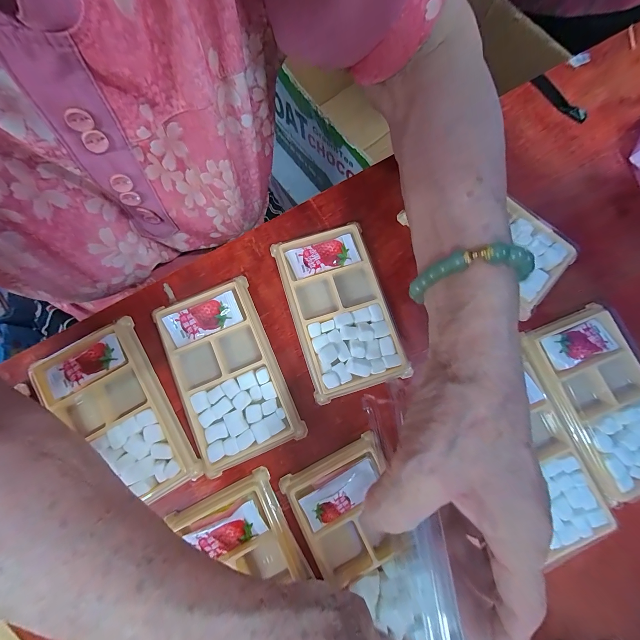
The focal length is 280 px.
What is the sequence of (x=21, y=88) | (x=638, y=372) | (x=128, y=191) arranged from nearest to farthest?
(x=21, y=88), (x=128, y=191), (x=638, y=372)

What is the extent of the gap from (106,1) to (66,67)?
0.037m

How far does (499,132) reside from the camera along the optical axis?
0.172 meters

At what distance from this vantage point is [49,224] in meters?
0.184

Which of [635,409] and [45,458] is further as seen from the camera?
[635,409]

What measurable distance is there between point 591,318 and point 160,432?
35.7cm

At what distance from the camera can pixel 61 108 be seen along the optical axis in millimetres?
152

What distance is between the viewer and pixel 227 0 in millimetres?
163

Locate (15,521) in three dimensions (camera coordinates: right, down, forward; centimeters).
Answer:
(-12.8, 8.5, 12.0)

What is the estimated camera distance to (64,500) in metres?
0.132

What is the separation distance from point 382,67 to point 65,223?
240 mm

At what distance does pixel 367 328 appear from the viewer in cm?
22.3

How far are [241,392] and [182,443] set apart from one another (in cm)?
5.7

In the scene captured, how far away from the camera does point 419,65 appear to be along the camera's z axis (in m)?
0.180

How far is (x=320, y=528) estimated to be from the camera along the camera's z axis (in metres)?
0.201

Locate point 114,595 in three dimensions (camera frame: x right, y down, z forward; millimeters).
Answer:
(-86, 116, 120)

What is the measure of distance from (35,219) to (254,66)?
0.186 meters

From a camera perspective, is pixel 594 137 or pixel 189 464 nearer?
pixel 189 464

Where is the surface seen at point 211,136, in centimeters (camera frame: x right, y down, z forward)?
(-8.0, -13.5, 20.9)

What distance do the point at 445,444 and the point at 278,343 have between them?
151mm

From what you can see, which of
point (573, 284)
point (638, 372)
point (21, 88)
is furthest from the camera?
point (573, 284)

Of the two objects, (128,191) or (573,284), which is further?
(573,284)

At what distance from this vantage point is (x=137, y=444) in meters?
0.209
